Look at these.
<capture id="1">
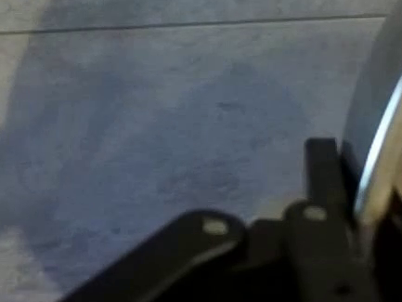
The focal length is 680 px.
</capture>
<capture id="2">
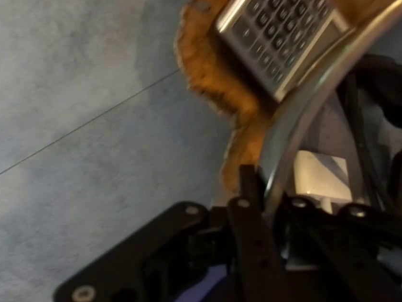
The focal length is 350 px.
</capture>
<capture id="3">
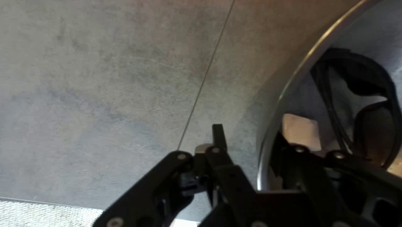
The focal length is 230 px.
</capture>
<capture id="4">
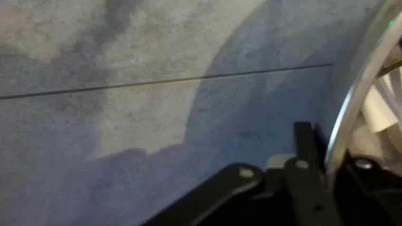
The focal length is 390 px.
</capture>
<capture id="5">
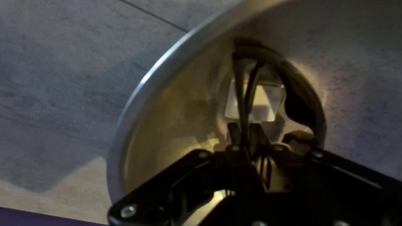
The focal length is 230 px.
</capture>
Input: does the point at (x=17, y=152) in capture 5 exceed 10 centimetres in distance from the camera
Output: Yep
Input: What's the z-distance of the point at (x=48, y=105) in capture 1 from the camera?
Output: 24.6 centimetres
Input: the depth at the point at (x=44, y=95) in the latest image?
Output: 15.8 centimetres
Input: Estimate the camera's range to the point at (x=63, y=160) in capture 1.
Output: 25.8 centimetres
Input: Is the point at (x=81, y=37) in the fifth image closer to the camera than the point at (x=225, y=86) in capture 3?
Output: Yep
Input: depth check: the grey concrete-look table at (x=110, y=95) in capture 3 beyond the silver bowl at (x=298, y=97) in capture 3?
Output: Nope
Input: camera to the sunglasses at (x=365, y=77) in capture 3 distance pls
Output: 18.5 centimetres
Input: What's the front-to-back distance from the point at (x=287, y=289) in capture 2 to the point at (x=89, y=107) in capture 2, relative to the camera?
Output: 23.0 centimetres
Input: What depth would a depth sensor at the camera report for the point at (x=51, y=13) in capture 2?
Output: 26.5 centimetres
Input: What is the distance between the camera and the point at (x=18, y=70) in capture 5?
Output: 14.7 centimetres
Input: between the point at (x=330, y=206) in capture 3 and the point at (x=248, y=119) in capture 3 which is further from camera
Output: The point at (x=248, y=119) in capture 3
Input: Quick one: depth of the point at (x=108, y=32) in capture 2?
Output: 28.7 centimetres
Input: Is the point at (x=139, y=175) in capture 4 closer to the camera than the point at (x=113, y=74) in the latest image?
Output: Nope
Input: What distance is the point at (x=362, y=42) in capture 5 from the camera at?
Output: 14.7 centimetres
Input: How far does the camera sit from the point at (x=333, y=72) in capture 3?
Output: 19.6 centimetres
